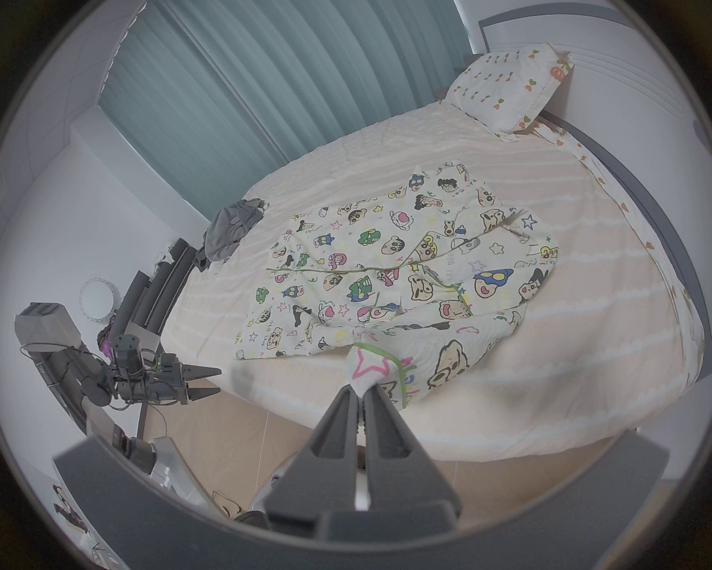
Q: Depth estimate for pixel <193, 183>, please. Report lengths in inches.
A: Pixel <193, 183> sits 66.3 inches from the camera.
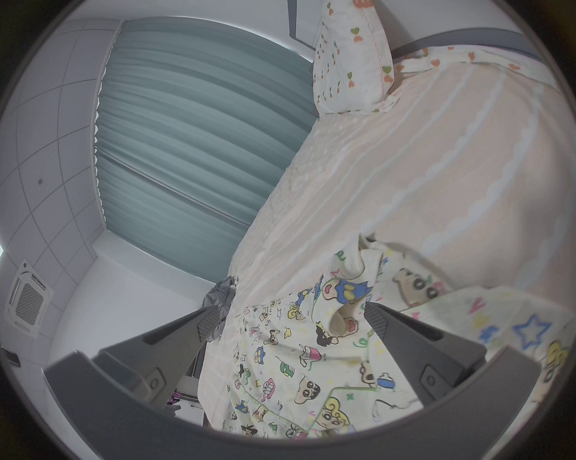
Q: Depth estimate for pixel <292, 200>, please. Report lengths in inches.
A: Pixel <292, 200> sits 22.9 inches from the camera.
